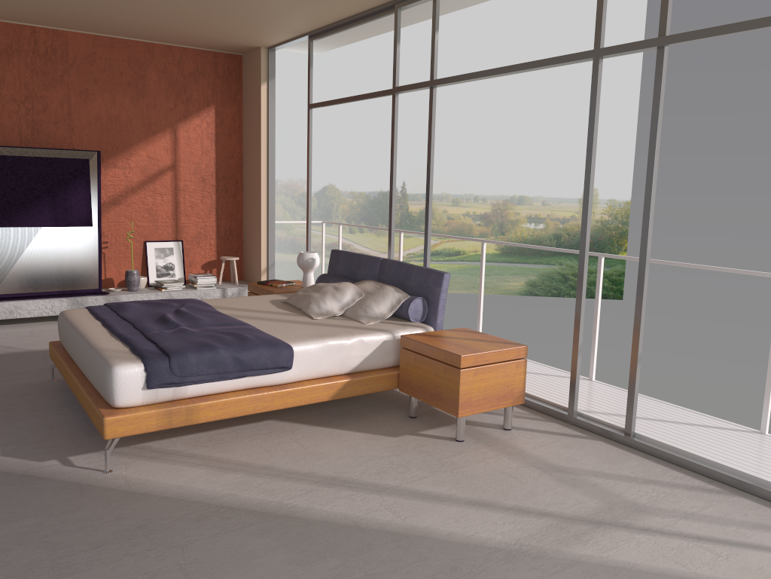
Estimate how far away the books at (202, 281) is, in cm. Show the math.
Edge pixels: (190, 282), (217, 281)
Real span: about 32.2 cm
Span in pixels = sqrt((217 - 190)^2 + (282 - 281)^2) = 27 px
Focal length: about 670 px
Depth = focal length * real span / span in pixels = 670 * 32.2 / 27 = 799.0 cm
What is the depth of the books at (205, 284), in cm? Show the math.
Edge pixels: (191, 284), (216, 285)
Real span: about 30.6 cm
Span in pixels = sqrt((216 - 191)^2 + (285 - 284)^2) = 25 px
Depth = focal length * real span / span in pixels = 670 * 30.6 / 25 = 820.1 cm
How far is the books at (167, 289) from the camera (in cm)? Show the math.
Edge pixels: (155, 288), (183, 288)
Real span: about 33.0 cm
Span in pixels = 183 - 155 = 28 px
Depth = focal length * real span / span in pixels = 670 * 33.0 / 28 = 789.6 cm
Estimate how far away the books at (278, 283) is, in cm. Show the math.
Edge pixels: (257, 281), (294, 284)
Real span: about 36.9 cm
Span in pixels = sqrt((294 - 257)^2 + (284 - 281)^2) = 37 px
Depth = focal length * real span / span in pixels = 670 * 36.9 / 37 = 668.2 cm
